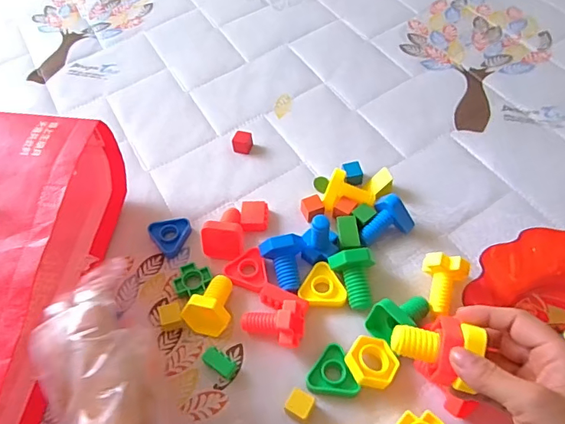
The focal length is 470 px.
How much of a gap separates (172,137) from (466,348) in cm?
44.1

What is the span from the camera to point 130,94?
0.658 m

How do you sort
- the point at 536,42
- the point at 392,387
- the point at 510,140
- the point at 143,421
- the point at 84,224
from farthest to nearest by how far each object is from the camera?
the point at 536,42 > the point at 510,140 > the point at 84,224 > the point at 392,387 > the point at 143,421

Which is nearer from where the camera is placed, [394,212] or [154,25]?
[394,212]

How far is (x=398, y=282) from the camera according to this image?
0.478 m

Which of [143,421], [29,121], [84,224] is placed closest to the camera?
[143,421]

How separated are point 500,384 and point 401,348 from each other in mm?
65

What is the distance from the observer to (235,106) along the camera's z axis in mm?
637

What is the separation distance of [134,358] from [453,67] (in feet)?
1.855

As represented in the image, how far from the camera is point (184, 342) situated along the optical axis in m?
0.446

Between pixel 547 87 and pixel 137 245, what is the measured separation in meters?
0.550

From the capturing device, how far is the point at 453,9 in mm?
724

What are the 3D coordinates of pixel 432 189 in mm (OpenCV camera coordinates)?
(171, -26, 544)

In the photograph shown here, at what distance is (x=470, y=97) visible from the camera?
622mm

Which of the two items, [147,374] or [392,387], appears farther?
[392,387]

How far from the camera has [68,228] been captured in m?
0.509

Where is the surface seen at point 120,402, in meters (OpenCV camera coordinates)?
(-0.102, 0.120, 0.290)

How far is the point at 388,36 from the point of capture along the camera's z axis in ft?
2.299

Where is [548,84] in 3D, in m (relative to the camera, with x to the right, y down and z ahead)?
(0.344, -0.166, 0.624)

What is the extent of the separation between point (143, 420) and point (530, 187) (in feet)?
1.558

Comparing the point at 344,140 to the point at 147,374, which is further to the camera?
the point at 344,140

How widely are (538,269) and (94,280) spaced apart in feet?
1.362

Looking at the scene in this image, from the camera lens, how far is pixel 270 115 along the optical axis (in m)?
0.624
